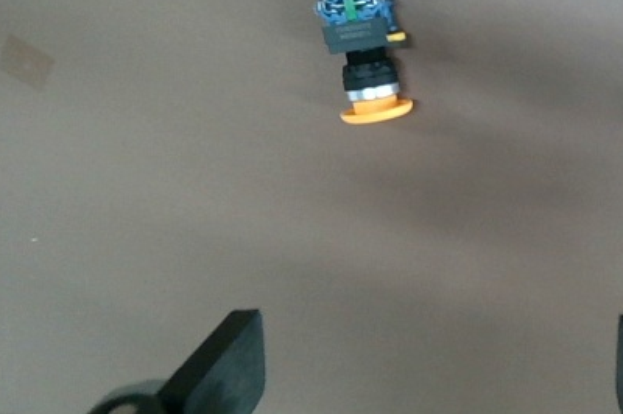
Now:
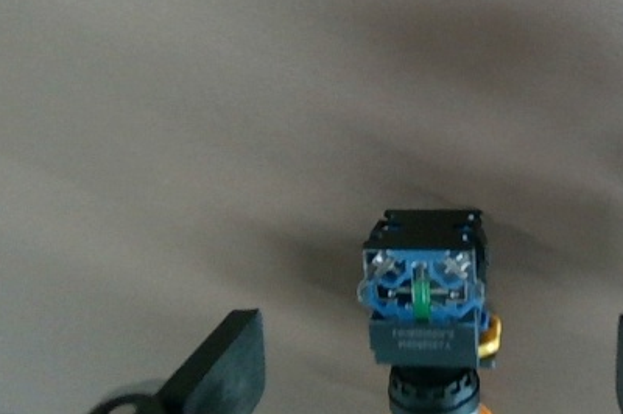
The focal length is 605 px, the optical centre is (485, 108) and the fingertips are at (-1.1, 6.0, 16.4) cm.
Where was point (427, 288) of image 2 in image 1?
[352, 1]
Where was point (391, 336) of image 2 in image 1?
[336, 33]
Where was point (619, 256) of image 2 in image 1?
out of view
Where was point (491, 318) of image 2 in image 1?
[398, 28]
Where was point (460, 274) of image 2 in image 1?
out of view
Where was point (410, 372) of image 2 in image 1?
[350, 57]
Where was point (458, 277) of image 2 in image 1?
out of view
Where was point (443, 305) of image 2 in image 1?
[362, 10]
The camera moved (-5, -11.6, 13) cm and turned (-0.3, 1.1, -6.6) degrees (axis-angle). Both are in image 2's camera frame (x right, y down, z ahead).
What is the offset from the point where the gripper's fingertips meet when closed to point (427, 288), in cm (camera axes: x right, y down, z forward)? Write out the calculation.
Same point in image 1: (352, 1)
Lens distortion: small
With the camera's turn undone = (352, 1) rotated by (0.3, -1.1, 6.6) degrees = (353, -18)
Parallax in y = -18 − 288 = -306 px
Pixels from centre = -18 − 108 = -126 px
Depth = (focal length × move down − pixels from centre × move ahead) ÷ parallax = (605 × (-11.6) − (-126) × 13) ÷ (-306) = (-7018 − (-1638)) ÷ (-306) = -5380 ÷ (-306) = 17.6 cm
Right of the camera = (x − centre x) × depth ÷ focal length = (427 − 485) × 17.6 ÷ 605 = -1.7 cm
Down from the camera = (y − centre y) × depth ÷ focal length = (288 − 108) × 17.6 ÷ 605 = 5.2 cm
Offset = (right, down, depth) − fingertips = (-1.7, 5.2, 17.6) − (-1.1, 6.0, 16.4) = (-0.6, -0.8, 1.2) cm
Between the fingers? maybe
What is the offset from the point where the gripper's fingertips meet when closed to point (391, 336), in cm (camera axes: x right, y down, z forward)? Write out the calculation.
Same point in image 1: (336, 33)
Lens distortion: small
With the camera's turn undone = (336, 33) rotated by (0.3, -1.1, 6.6) degrees = (333, 12)
Parallax in y = 12 − 336 = -324 px
Pixels from centre = 12 − 108 = -96 px
Depth = (focal length × move down − pixels from centre × move ahead) ÷ parallax = (605 × (-11.6) − (-96) × 13) ÷ (-324) = (-7018 − (-1248)) ÷ (-324) = -5770 ÷ (-324) = 17.8 cm
Right of the camera = (x − centre x) × depth ÷ focal length = (391 − 485) × 17.8 ÷ 605 = -2.8 cm
Down from the camera = (y − centre y) × depth ÷ focal length = (336 − 108) × 17.8 ÷ 605 = 6.7 cm
Offset = (right, down, depth) − fingertips = (-2.8, 6.7, 17.8) − (-1.1, 6.0, 16.4) = (-1.7, 0.7, 1.4) cm
Between the fingers? maybe
